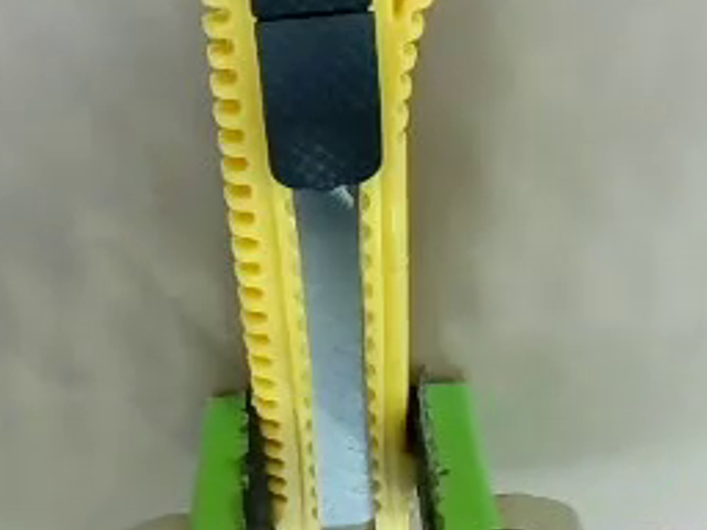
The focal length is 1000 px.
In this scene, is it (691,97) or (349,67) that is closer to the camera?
(349,67)

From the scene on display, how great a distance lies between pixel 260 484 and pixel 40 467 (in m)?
0.045

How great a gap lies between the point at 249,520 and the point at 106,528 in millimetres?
55

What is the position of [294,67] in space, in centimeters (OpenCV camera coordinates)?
(-0.7, -2.3, 11.4)

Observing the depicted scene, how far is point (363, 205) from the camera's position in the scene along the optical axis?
12.7 cm

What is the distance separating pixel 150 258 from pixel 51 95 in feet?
0.093

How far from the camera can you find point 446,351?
155 mm

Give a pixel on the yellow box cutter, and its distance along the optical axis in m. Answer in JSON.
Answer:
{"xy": [316, 169], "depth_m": 0.121}

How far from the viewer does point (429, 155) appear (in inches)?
5.43

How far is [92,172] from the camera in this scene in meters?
0.137

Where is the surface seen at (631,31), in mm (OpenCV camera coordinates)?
(38, -31, 130)

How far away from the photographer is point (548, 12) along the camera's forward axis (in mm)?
128

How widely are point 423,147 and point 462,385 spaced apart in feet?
0.123

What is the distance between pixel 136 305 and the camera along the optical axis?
0.486ft

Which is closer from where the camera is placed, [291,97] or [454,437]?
[291,97]

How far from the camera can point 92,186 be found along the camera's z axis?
0.138m

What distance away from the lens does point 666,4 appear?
5.05 inches

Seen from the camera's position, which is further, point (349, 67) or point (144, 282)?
point (144, 282)
